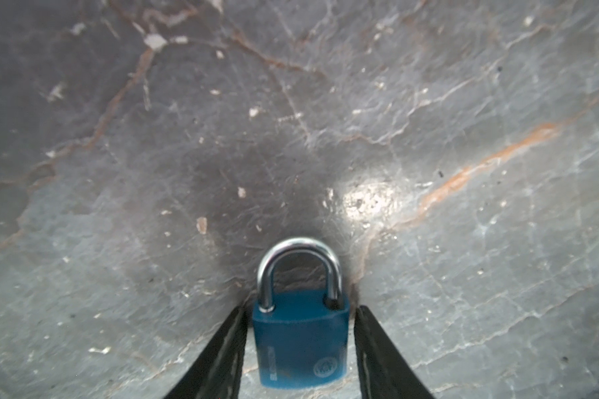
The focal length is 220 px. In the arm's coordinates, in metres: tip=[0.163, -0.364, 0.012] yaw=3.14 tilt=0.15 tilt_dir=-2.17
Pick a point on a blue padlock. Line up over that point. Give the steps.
Blue padlock: at (300, 322)
Where the gripper would land: (297, 321)
Gap right in the image ≈ 0.000 m
Gap up in the image ≈ 0.011 m
Image right, in the arm's axes = (cos(yaw), sin(yaw)) = (cos(3.14), sin(3.14)) = (-1.000, 0.002)
Image up, in the arm's axes = (-sin(yaw), cos(yaw)) = (-0.002, -1.000)
Move = gap right × image right + gap up × image up = 0.000 × (-1.000, 0.002) + 0.011 × (-0.002, -1.000) = (0.000, -0.011) m
Goal = tip + move = (0.163, -0.364) + (0.000, -0.011) = (0.163, -0.375) m
Distance to move = √(0.000² + (-0.011)²) = 0.011 m
Lined up already (within 0.02 m)? 0.011 < 0.02, so yes
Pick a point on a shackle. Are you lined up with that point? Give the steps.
Shackle: at (298, 244)
Where the gripper would land: (297, 321)
Gap right in the image ≈ 0.000 m
Gap up in the image ≈ 0.034 m
Image right, in the arm's axes = (cos(yaw), sin(yaw)) = (cos(3.14), sin(3.14)) = (-1.000, 0.002)
Image up, in the arm's axes = (-sin(yaw), cos(yaw)) = (-0.002, -1.000)
Move = gap right × image right + gap up × image up = 0.000 × (-1.000, 0.002) + 0.034 × (-0.002, -1.000) = (0.000, -0.034) m
Goal = tip + move = (0.163, -0.364) + (0.000, -0.034) = (0.163, -0.398) m
Distance to move = √(0.000² + (-0.034)²) = 0.034 m
Lined up (within 0.02 m)? 0.034 ≥ 0.02, so no
